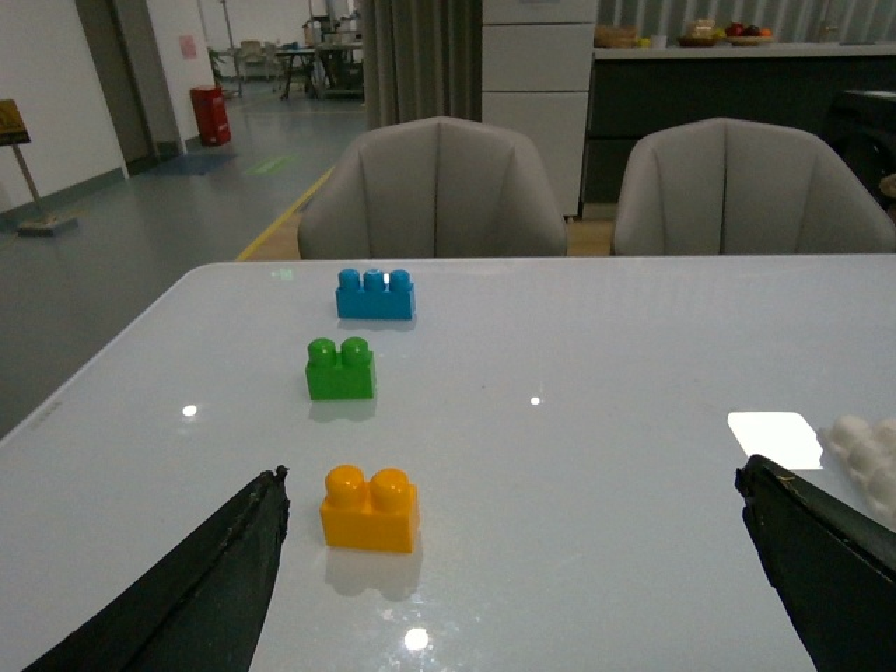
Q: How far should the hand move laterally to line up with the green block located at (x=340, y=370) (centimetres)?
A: 11.1 centimetres to the left.
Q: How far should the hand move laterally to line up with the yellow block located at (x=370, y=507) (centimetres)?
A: 6.1 centimetres to the left.
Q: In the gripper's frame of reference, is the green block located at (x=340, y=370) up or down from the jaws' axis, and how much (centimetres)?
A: 22.1 centimetres down.
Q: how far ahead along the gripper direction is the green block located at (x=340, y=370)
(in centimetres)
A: 37.5 centimetres.
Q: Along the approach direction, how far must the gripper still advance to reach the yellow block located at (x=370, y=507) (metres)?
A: 0.195 metres.
